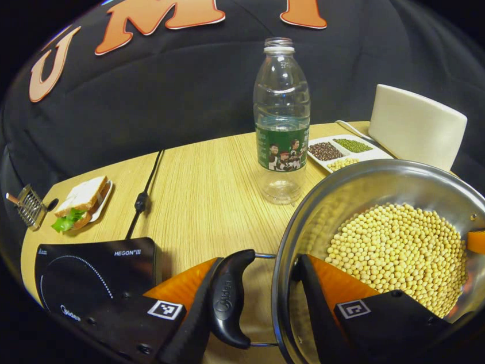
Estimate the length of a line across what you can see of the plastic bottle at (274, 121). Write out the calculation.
Actual size ≈ 5.9 cm
Edges: (254, 121), (309, 121)
Size in pixels = 309 - 254 = 55 px
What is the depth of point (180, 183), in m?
0.306
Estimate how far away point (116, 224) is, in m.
0.221
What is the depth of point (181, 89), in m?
0.381
